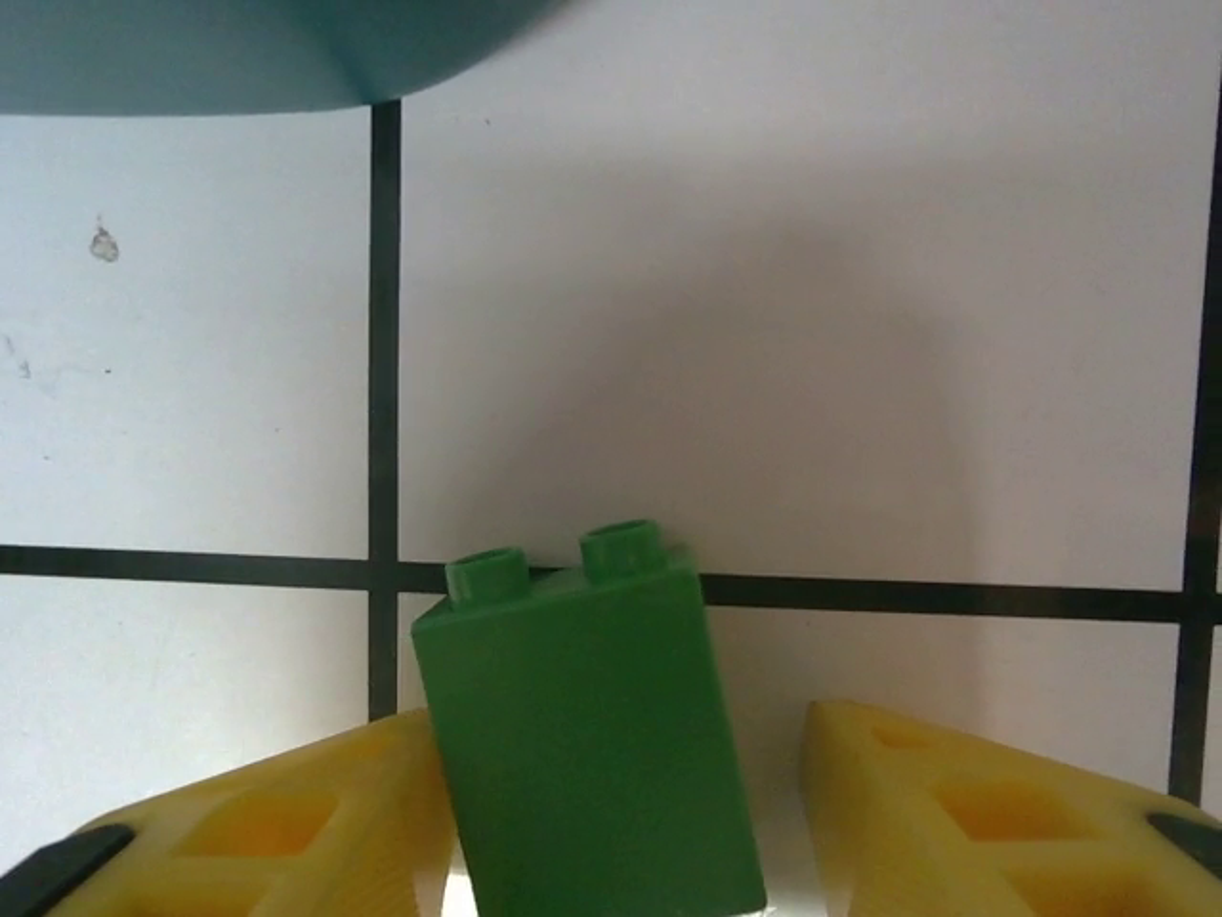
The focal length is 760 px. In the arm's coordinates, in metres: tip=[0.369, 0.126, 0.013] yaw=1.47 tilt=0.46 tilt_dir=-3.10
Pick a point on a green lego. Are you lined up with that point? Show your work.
Green lego: pixel (585, 736)
Where the gripper would land: (627, 745)
Error right in the picture ≈ -0.004 m
Error up in the picture ≈ 0.007 m
Picture right, in the arm's axes = (cos(yaw), sin(yaw)) = (cos(1.47), sin(1.47)) = (0.101, 0.995)
Picture up, in the arm's axes = (-sin(yaw), cos(yaw)) = (-0.995, 0.101)
Move = error right × picture right + error up × picture up = -0.004 × (0.101, 0.995) + 0.007 × (-0.995, 0.101) = (-0.007, -0.003) m
New position = tip + move = (0.369, 0.126) + (-0.007, -0.003) = (0.362, 0.123) m
Distance to move = √((-0.007)² + (-0.003)²) = 0.008 m
Lined up (within 0.02 m)? 0.008 < 0.02, so yes
